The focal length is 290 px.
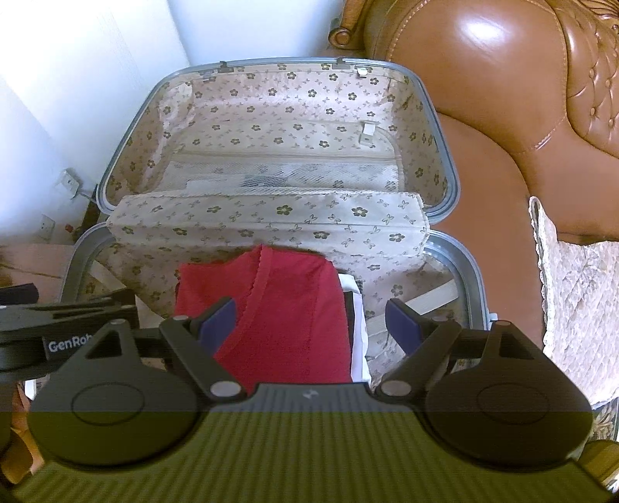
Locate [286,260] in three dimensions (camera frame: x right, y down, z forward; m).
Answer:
(-0.025, 0.007, 0.276)

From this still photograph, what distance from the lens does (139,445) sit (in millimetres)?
38

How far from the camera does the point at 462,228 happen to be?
0.413 m

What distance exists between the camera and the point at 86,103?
0.573 meters

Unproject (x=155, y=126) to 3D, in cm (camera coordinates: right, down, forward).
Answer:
(-29.3, -23.3, 44.1)

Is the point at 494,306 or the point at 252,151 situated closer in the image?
the point at 494,306

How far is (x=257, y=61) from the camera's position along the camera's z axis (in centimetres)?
41.0

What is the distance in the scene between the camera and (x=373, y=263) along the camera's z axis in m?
0.287

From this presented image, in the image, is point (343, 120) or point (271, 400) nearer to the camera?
point (271, 400)

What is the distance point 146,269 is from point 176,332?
0.339 m

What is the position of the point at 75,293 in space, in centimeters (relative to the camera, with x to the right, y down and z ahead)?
(-31.9, 5.5, 28.7)

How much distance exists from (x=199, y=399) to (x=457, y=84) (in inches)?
22.26

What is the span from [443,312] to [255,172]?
34.4 cm

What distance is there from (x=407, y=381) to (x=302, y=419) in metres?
0.027

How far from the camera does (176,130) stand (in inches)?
19.07

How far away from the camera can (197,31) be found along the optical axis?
2.236ft

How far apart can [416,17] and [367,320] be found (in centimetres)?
46.5

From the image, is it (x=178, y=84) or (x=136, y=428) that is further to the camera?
(x=178, y=84)

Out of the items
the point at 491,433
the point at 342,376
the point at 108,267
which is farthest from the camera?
the point at 108,267

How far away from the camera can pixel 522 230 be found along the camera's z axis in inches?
16.64

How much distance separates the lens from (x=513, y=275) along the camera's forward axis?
38.9 cm

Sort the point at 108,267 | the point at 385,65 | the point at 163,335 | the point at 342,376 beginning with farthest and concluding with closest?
the point at 385,65, the point at 108,267, the point at 342,376, the point at 163,335

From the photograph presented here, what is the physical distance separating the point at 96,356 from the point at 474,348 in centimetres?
11.9
